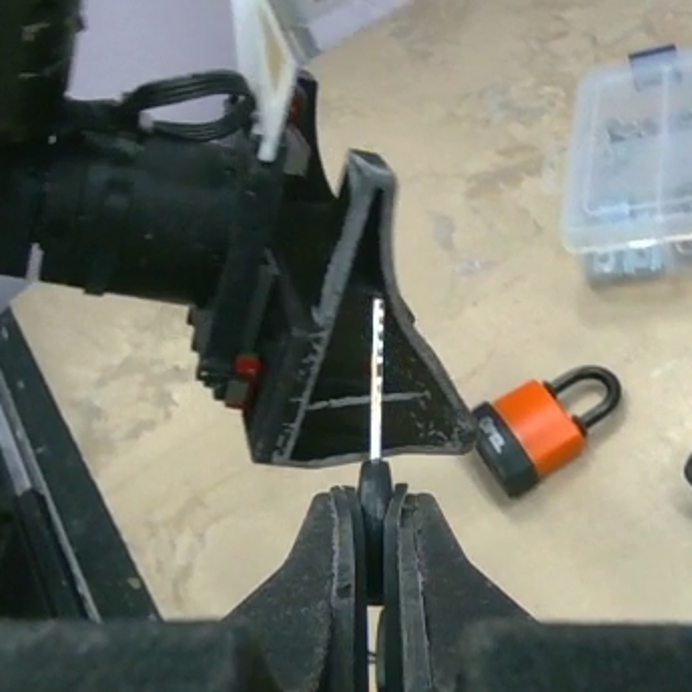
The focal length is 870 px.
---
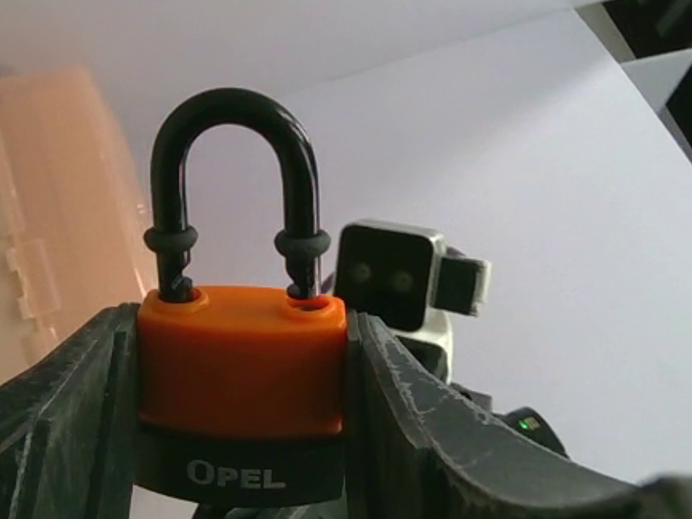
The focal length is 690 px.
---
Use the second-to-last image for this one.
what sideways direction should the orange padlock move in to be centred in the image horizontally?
left

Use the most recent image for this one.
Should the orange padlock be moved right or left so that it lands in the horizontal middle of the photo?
right

